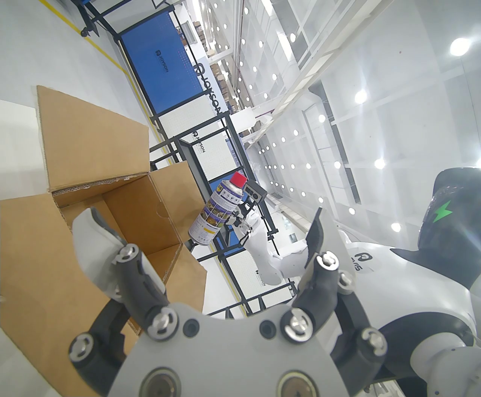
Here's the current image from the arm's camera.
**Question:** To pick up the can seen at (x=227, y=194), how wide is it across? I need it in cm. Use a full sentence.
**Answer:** The true width of the can seen at (x=227, y=194) is 6.2 cm.

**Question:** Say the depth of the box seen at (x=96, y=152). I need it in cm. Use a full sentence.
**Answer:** Relative to the camera, the box seen at (x=96, y=152) sits at a depth of 28.3 cm.

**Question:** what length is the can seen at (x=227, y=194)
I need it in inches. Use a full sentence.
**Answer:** The longest side of the can seen at (x=227, y=194) is approximately 7.8 in.

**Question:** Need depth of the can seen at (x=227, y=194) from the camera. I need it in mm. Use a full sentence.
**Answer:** Along the camera's viewing axis, the can seen at (x=227, y=194) is 403 mm out.

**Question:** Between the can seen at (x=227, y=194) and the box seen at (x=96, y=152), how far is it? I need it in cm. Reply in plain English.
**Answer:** Straight-line distance, the box seen at (x=96, y=152) to the can seen at (x=227, y=194): 25.2 cm.

